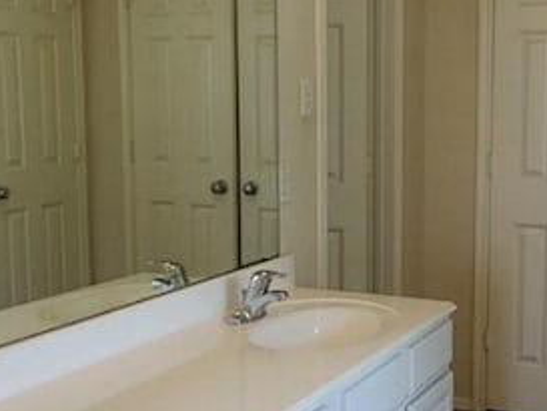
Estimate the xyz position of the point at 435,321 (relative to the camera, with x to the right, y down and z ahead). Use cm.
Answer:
(43, 31, 238)

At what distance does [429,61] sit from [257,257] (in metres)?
1.55

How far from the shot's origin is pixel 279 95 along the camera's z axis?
2.64 meters

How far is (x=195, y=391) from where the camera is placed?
1800 mm

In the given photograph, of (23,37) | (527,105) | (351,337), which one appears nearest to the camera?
(23,37)

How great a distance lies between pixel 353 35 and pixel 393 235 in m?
0.78

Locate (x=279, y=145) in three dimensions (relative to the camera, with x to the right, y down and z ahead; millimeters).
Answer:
(21, -170, 2648)

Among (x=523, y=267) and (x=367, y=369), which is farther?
(x=523, y=267)

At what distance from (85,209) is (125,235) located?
13cm

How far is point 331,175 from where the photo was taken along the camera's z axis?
3.54 metres

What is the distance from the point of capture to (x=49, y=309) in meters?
1.92

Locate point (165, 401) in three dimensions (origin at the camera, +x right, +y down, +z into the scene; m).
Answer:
(-0.20, 0.37, 1.74)

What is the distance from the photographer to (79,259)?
6.63 feet

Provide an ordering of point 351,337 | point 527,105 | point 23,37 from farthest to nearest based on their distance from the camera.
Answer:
point 527,105
point 351,337
point 23,37

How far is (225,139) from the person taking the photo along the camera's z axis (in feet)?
7.99

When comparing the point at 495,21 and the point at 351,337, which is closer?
the point at 351,337

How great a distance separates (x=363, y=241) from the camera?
11.6 ft

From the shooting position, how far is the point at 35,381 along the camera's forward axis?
72.5 inches

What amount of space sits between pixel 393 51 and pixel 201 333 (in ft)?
5.37

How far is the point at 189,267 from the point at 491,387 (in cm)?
196

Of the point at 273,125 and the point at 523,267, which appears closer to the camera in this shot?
the point at 273,125

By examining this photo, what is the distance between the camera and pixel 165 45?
7.35ft

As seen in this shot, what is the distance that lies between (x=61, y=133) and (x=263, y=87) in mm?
752
